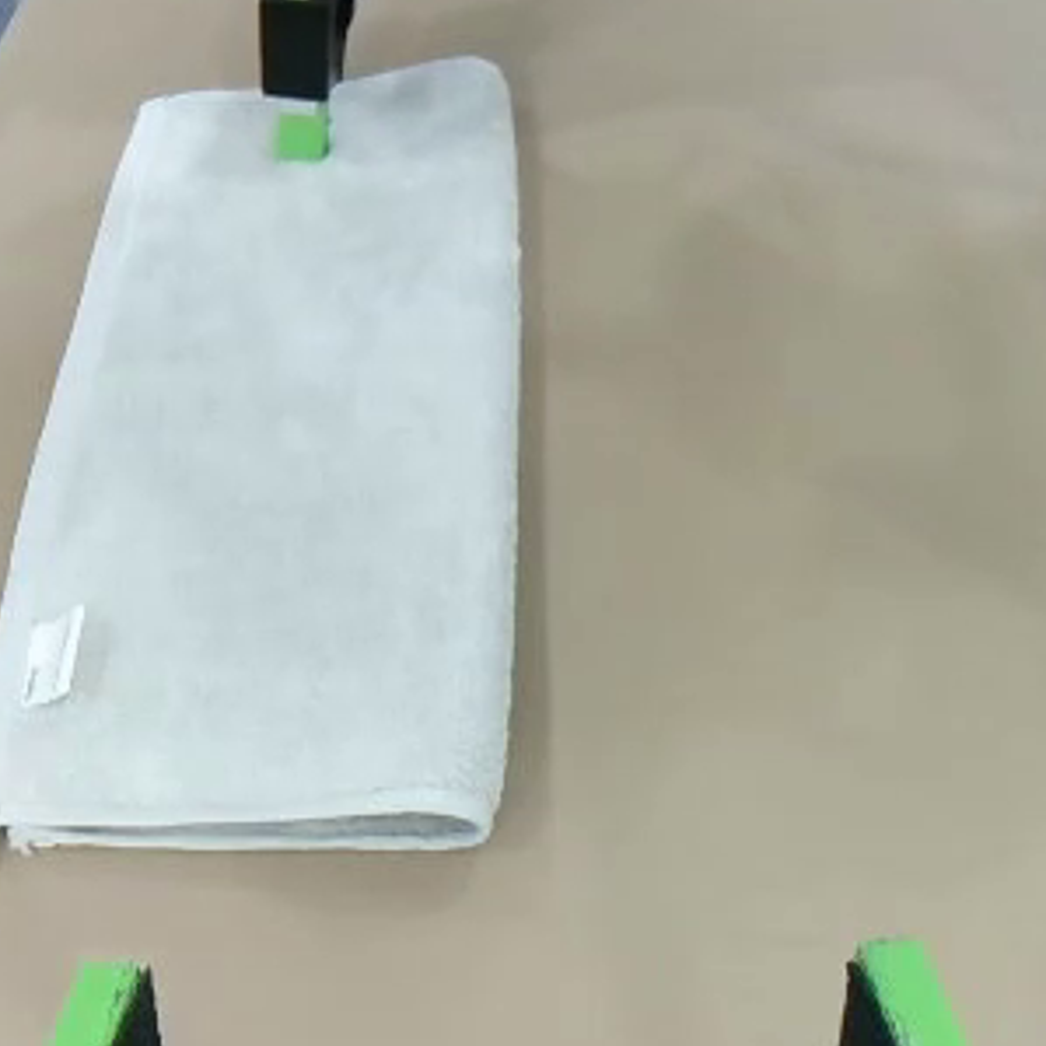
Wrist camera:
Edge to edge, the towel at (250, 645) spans 17.9cm.
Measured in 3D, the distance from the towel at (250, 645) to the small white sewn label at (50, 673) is 6.9cm.
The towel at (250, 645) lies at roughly 41.1cm from the camera.
